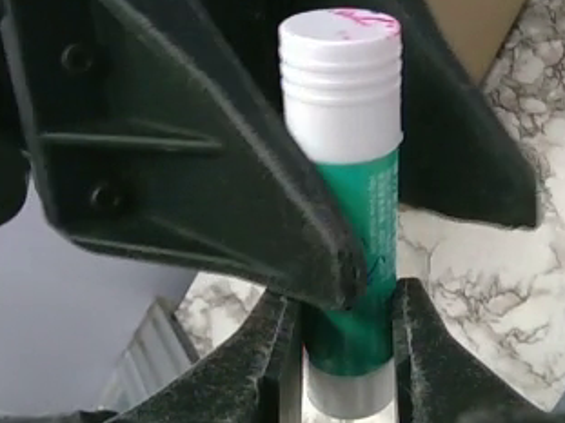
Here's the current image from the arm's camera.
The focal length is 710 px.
If I'm looking through this camera, how far away is the point at x=206, y=40? Use cm. Tell me briefly.
Answer: Looks like 12.7 centimetres.
How much farther away does the point at x=476, y=255 sit than the point at x=229, y=37? Use cm. Answer in a sentence.
Answer: It's 28.2 centimetres farther away.
Please determine how far apart the point at x=286, y=354 and the point at x=73, y=334 are. Use cm. Answer in a sentence.
Answer: The distance is about 75.4 centimetres.
Guess how far the point at x=73, y=334 is from the lens. Use cm. Tell me briefly.
Answer: 81.6 centimetres, roughly.
